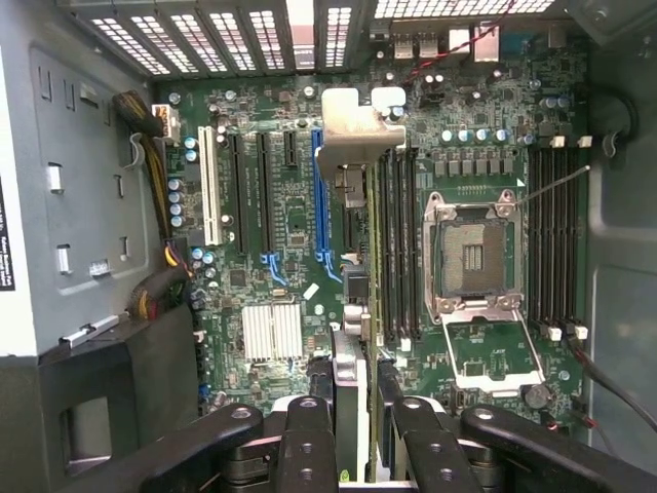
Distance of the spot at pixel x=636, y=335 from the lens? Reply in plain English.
The distance from the camera to the spot at pixel x=636, y=335 comes out to 27.0 cm.

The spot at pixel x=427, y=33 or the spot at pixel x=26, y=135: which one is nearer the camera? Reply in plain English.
Of the spot at pixel x=427, y=33 and the spot at pixel x=26, y=135, the shallower in depth is the spot at pixel x=26, y=135.

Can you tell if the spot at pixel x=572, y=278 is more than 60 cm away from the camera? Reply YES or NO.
NO

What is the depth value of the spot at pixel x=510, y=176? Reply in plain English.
By my estimate, the spot at pixel x=510, y=176 is 30.7 cm from the camera.

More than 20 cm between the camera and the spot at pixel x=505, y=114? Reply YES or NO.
YES

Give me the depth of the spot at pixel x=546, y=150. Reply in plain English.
Looking through the camera, the spot at pixel x=546, y=150 is about 30.2 cm away.

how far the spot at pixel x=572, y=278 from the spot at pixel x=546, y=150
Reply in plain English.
The distance from the spot at pixel x=572, y=278 to the spot at pixel x=546, y=150 is 10.1 cm.

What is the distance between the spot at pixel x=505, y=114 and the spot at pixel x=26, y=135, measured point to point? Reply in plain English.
Measured in 3D, the distance from the spot at pixel x=505, y=114 to the spot at pixel x=26, y=135 is 30.0 cm.

